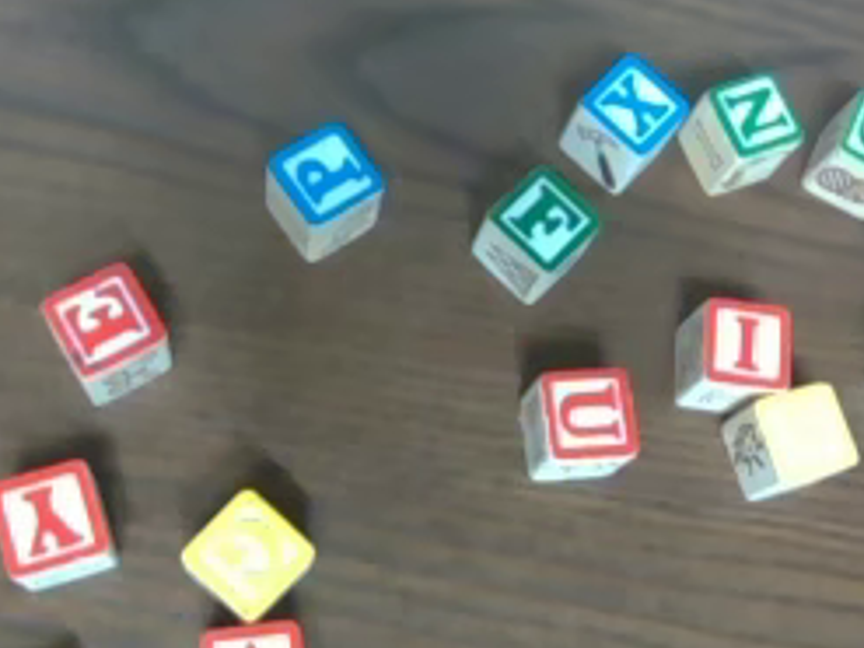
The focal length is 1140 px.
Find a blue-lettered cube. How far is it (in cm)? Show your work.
Position in the image: (320, 194)
Edge pixels: (277, 221), (370, 159)
Apparent span = sqrt((370 - 277)**2 + (221 - 159)**2) = 112 px
Actual span ~ 3.7 cm
Depth = focal length * actual span / apparent span = 1140 * 3.7 / 112 = 37.7 cm
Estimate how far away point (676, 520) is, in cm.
39.9
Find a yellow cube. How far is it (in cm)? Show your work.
Position in the image: (250, 551)
Edge pixels: (211, 520), (285, 594)
Apparent span = sqrt((285 - 211)**2 + (594 - 520)**2) = 105 px
Actual span ~ 3.2 cm
Depth = focal length * actual span / apparent span = 1140 * 3.2 / 105 = 34.7 cm
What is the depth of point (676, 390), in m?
0.41
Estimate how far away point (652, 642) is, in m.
0.39
